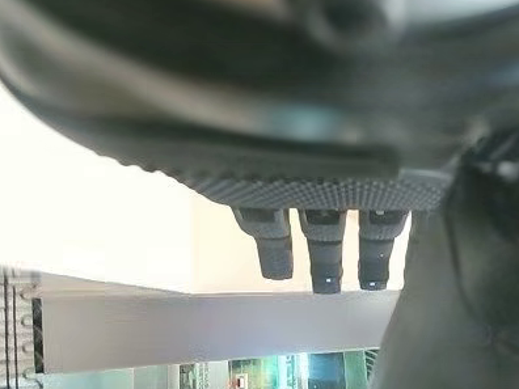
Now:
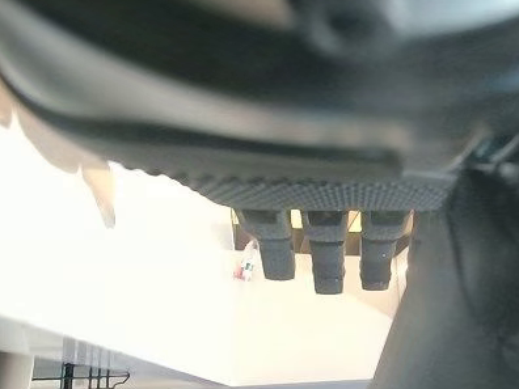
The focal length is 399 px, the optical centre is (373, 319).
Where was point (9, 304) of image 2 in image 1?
out of view
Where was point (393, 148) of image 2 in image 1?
moved
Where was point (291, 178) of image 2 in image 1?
on the gripper
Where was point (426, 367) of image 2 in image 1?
moved
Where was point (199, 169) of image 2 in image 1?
on the gripper
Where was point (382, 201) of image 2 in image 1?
on the gripper
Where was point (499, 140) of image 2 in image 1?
on the gripper
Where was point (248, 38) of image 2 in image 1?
on the gripper
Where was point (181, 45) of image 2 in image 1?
on the gripper
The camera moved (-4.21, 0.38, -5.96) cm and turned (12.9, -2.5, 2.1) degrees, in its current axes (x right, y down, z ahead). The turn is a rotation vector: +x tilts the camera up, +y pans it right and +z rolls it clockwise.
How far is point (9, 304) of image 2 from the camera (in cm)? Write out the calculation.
Match in image 1: out of view, so can't triangulate
Depth: about 11.6 cm
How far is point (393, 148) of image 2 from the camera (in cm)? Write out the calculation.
Match in image 1: it moved, so can't triangulate
Depth: about 5.7 cm
